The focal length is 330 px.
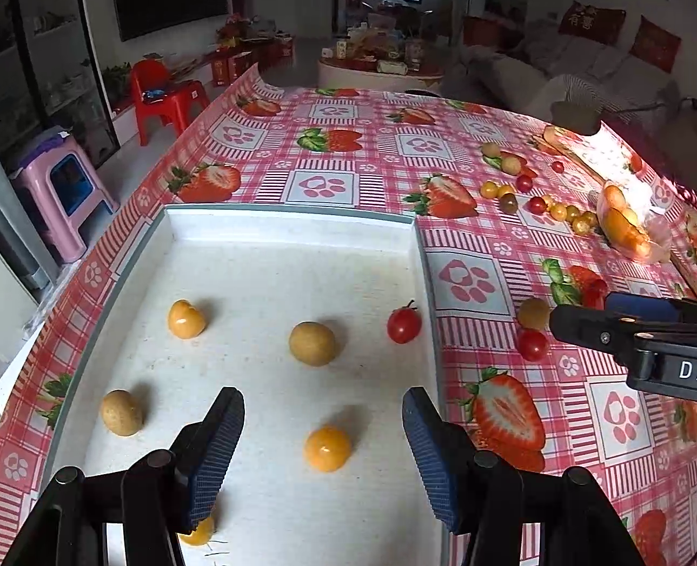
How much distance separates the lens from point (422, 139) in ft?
1.428

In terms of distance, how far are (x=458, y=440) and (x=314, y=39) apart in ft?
17.232

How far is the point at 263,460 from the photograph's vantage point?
0.157 metres

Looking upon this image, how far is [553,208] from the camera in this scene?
335mm

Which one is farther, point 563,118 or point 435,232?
point 563,118

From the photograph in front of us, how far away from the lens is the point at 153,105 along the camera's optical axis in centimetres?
149.5

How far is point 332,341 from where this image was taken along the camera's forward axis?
0.191 metres

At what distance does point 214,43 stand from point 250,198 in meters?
3.534

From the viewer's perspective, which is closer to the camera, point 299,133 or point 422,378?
point 422,378

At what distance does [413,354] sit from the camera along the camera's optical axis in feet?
0.687

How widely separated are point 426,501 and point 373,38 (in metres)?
2.142

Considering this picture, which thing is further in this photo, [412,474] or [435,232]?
[435,232]

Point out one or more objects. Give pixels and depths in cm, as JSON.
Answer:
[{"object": "white tray", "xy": [287, 226], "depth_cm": 26.3}, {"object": "pink stool", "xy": [60, 191], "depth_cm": 91.5}, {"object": "red cherry tomato", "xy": [402, 325], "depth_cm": 20.6}]

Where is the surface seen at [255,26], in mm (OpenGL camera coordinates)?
(-986, 2995, -2910)

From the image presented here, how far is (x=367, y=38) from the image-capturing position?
1.591m

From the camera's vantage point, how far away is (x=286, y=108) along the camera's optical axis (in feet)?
1.662

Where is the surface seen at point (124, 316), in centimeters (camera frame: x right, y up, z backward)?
(-15.7, -2.1, -19.7)

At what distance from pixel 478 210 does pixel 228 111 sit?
1.216 ft
